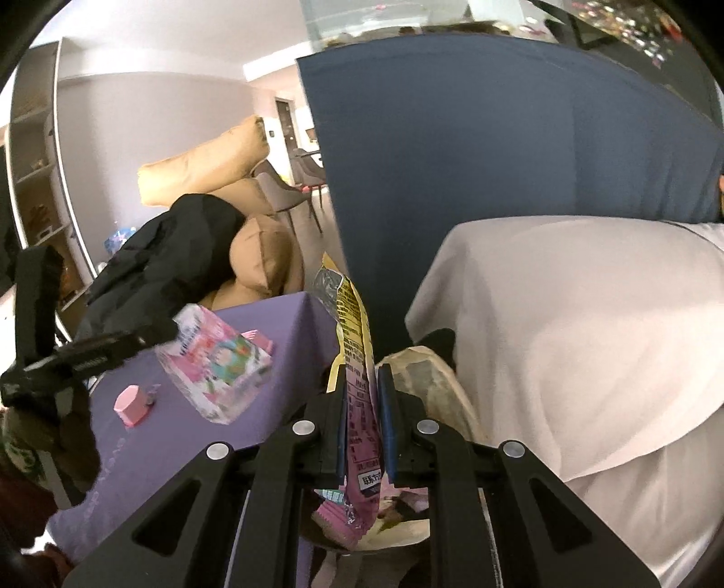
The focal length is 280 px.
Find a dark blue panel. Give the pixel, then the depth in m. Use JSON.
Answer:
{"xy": [474, 135], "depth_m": 0.286}

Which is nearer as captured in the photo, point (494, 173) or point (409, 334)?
point (494, 173)

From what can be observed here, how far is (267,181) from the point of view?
1877 mm

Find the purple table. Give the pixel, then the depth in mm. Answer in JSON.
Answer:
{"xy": [253, 415], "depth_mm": 284}

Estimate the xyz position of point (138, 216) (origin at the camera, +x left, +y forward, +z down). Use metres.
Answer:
(1.900, 1.723, -0.740)

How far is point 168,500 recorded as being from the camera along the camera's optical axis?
41mm

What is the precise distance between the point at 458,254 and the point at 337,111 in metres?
0.239

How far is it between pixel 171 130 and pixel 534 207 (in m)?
3.266

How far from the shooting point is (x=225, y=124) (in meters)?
2.811

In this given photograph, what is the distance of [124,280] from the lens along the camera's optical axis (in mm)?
636

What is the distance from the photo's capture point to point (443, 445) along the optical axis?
69 millimetres

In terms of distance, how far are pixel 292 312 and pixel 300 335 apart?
52mm

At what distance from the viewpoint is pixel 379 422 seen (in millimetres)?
97

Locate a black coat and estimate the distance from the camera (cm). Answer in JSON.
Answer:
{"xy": [181, 252], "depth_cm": 67.4}

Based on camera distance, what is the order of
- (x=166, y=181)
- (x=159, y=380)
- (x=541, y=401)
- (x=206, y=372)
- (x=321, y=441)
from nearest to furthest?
(x=321, y=441) → (x=541, y=401) → (x=206, y=372) → (x=159, y=380) → (x=166, y=181)

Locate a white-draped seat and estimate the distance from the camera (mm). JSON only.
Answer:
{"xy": [566, 339], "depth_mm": 135}

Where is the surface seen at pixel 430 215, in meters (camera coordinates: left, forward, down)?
(-0.091, 0.358, -0.119)

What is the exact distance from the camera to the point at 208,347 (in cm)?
18.6

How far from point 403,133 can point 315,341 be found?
36.7cm

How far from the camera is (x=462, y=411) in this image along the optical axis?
0.769 feet

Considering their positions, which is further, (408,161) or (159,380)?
(159,380)

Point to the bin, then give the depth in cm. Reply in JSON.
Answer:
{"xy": [434, 384], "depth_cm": 27.2}
